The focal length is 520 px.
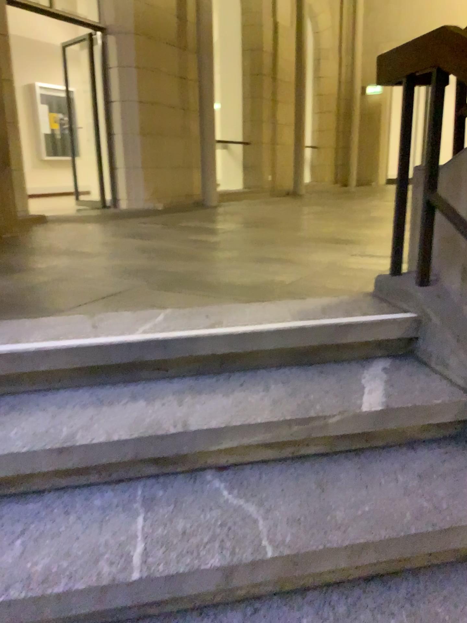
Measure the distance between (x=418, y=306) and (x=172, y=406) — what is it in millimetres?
936

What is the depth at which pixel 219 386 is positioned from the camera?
163cm

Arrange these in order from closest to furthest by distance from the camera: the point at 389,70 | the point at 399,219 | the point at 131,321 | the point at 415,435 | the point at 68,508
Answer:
the point at 68,508
the point at 415,435
the point at 131,321
the point at 389,70
the point at 399,219

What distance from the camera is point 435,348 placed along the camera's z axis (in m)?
1.74

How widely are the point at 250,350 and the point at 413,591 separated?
0.82 metres

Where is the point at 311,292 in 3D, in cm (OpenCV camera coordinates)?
(32, -5, 215)

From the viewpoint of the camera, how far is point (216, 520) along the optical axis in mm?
1256

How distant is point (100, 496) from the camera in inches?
53.3

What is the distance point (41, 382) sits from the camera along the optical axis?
1.62 metres

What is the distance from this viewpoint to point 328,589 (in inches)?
49.1

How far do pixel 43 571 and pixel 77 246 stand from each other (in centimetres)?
260

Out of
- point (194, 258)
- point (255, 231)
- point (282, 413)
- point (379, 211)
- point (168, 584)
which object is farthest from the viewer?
point (379, 211)

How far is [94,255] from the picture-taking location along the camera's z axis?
309cm

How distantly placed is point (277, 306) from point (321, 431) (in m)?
0.58

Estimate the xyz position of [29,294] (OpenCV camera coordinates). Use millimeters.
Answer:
(-858, -43, 2201)

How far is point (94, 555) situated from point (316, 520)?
1.69ft

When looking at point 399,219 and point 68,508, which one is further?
point 399,219

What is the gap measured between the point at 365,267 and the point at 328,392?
1.21 m

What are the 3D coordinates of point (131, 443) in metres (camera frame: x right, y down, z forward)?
(-0.26, 0.36, 1.35)

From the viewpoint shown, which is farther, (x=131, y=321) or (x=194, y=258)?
(x=194, y=258)

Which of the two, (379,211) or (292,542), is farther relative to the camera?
(379,211)

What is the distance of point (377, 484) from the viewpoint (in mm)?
1388

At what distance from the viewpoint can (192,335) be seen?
5.52 feet
